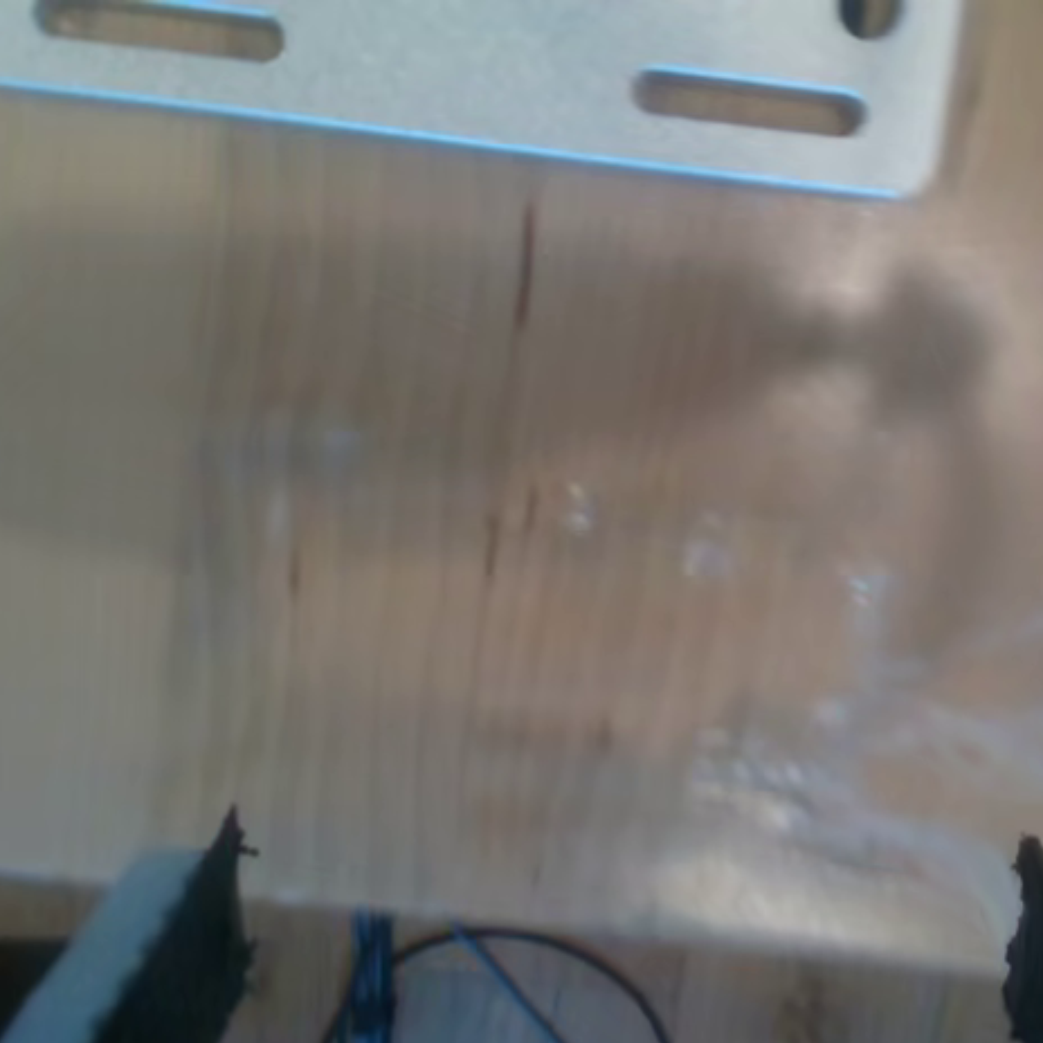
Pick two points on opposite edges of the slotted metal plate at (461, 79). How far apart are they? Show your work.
Real span ≈ 11.4 cm
Opposite edges: (93, 100), (947, 100)
Apparent span = 947 - 93 = 854 px
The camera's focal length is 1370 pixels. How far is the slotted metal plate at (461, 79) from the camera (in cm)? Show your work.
Depth = focal length · real span / apparent span = 1370 · 11.4 / 854 = 18.3 cm
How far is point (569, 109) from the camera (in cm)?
18.3
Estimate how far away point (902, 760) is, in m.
0.21
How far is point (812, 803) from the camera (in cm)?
20.8
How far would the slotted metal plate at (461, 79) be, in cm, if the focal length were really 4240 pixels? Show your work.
Depth = focal length · real span / apparent span = 4240 · 11.4 / 854 = 56.6 cm
